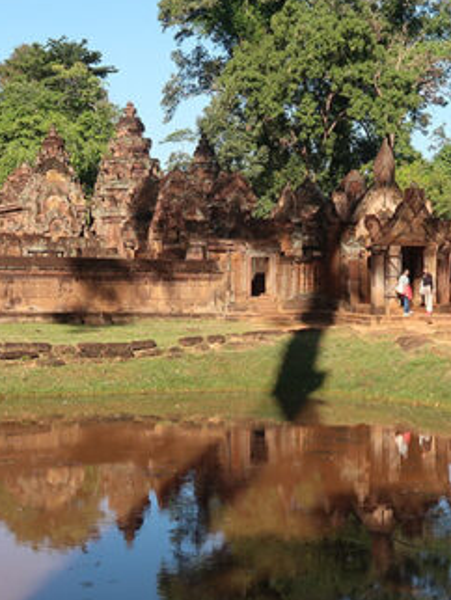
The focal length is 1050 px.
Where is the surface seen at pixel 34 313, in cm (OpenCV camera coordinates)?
(-445, 32, 2471)

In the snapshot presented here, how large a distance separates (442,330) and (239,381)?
489 cm

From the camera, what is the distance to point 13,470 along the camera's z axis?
12.9 metres

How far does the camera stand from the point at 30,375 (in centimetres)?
1863

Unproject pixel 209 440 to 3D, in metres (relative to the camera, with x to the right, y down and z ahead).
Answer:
(-0.22, 1.98, 14.86)

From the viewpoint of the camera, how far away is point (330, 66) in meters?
44.4

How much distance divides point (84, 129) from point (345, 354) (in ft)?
146

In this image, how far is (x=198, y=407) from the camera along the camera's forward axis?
17414mm

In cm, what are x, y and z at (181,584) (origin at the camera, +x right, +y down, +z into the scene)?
(-37, 238, 887)

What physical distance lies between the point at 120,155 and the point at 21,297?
61.3ft

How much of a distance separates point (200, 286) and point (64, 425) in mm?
11191

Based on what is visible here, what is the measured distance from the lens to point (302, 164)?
48621 mm

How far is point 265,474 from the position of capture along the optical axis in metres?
12.8

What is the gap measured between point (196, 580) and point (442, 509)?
3.45 m

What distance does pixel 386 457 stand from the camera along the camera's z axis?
45.0 ft

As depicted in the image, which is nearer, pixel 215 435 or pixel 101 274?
pixel 215 435

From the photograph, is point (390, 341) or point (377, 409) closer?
point (377, 409)

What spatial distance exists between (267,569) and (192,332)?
13626 mm

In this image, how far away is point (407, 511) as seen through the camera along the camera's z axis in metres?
11.2

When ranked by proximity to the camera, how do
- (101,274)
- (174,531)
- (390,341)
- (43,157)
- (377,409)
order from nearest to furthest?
(174,531) < (377,409) < (390,341) < (101,274) < (43,157)

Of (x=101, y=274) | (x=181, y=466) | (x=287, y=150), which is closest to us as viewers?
(x=181, y=466)

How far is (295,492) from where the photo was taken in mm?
11959
